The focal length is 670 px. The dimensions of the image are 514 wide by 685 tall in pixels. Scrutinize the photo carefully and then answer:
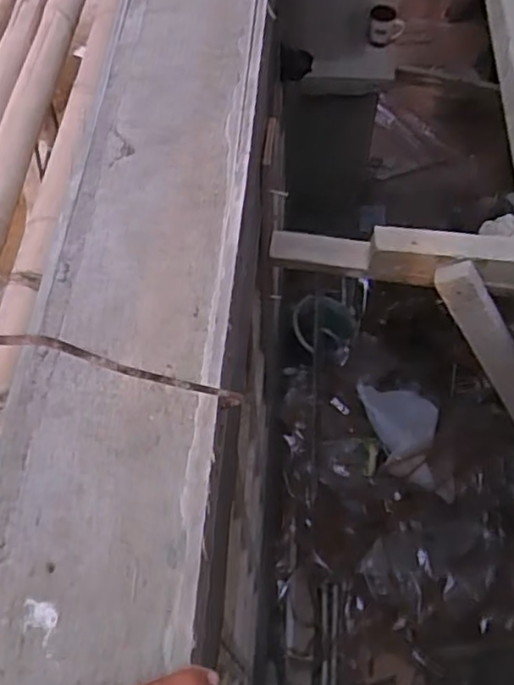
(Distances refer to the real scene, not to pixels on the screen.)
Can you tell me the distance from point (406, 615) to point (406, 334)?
0.829 meters

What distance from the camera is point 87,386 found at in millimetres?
460

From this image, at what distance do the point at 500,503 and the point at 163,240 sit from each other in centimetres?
156.5

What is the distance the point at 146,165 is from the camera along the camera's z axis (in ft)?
1.859

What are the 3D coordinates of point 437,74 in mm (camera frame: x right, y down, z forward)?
(626, -928, 2350)

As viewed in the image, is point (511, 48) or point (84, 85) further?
point (84, 85)

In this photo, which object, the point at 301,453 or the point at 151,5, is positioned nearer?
the point at 151,5

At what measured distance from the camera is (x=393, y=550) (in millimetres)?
1726

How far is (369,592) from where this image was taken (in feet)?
5.871

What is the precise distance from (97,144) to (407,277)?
1.875 feet

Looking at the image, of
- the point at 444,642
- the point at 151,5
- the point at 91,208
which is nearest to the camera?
the point at 91,208

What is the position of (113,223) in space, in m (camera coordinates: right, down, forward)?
(-0.115, -0.094, 0.540)

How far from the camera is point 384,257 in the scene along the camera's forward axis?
983 millimetres

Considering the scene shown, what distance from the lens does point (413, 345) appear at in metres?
2.008

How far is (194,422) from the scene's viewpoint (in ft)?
1.480

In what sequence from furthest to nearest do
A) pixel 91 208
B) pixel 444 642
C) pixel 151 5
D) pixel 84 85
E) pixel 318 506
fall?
pixel 318 506
pixel 444 642
pixel 84 85
pixel 151 5
pixel 91 208

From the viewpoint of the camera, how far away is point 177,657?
14.62 inches

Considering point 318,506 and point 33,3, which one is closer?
point 33,3

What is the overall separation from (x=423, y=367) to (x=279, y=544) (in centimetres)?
69.0

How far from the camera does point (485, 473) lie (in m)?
1.843

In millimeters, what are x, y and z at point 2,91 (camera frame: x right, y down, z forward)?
(-486, -480, 1305)

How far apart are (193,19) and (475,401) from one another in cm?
154.3

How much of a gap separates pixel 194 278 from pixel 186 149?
0.132 metres
